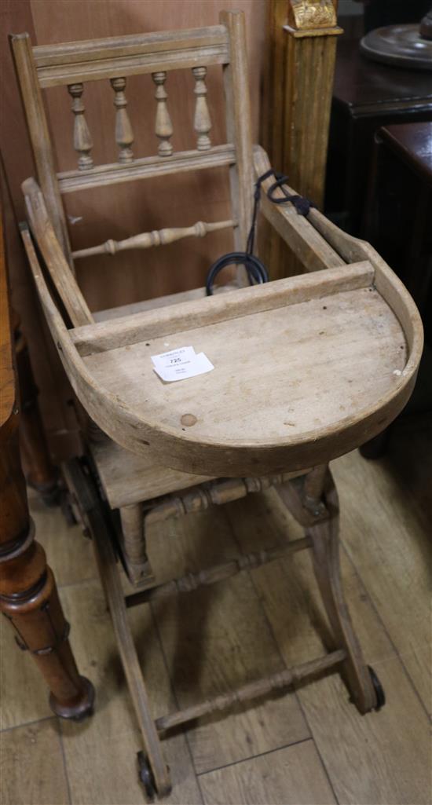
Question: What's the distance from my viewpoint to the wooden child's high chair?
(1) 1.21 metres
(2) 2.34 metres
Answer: (1) 1.21 metres

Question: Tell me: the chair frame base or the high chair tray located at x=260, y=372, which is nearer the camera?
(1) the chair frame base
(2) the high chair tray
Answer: (2) the high chair tray

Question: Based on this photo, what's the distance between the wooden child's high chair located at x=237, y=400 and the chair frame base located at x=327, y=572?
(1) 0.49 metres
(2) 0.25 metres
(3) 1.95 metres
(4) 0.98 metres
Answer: (1) 0.49 metres

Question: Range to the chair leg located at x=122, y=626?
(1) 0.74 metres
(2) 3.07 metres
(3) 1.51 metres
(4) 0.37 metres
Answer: (3) 1.51 metres

